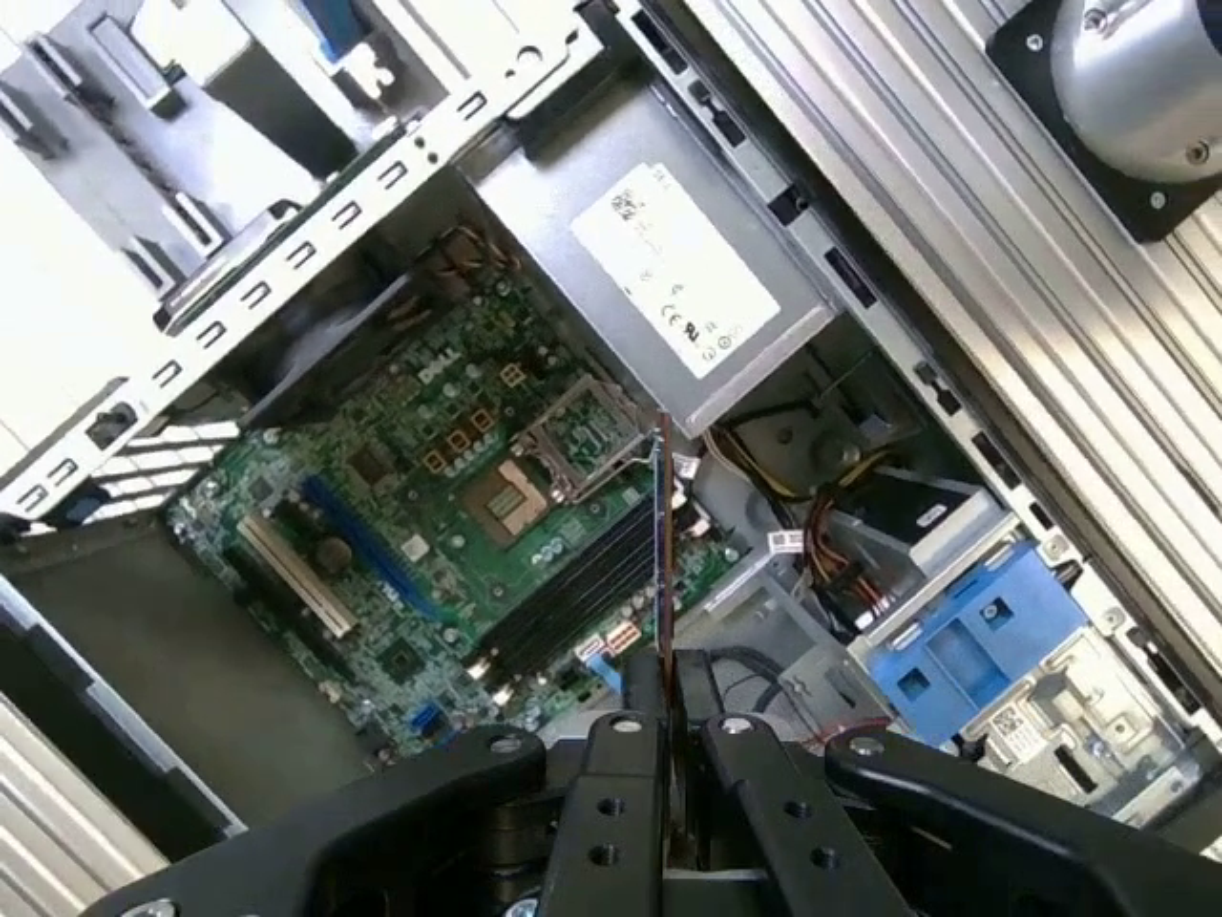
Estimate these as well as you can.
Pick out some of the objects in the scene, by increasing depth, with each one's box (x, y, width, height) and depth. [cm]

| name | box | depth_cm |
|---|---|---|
| black RAM slot | [223, 548, 130, 130] | 43.8 |
| black RAM slot | [468, 501, 185, 187] | 44.3 |
| green motherboard | [168, 258, 569, 504] | 44.3 |

